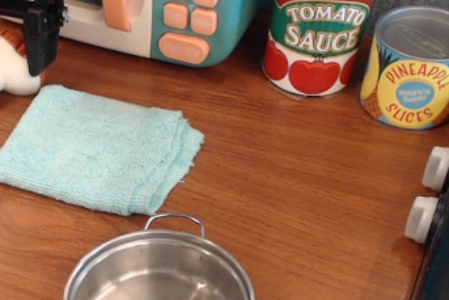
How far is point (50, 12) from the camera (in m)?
0.537
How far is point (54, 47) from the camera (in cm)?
57.1
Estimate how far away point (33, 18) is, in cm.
53.4
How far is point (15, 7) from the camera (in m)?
0.546
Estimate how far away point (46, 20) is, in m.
0.537
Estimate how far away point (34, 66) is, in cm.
56.0
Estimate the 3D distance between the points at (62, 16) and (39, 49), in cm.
2.8
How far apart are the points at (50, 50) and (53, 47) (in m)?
0.003
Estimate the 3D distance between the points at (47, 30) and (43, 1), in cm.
1.9
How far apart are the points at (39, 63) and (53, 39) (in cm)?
2.4
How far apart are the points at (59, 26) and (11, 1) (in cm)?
3.7
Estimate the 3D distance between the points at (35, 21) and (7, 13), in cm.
3.0
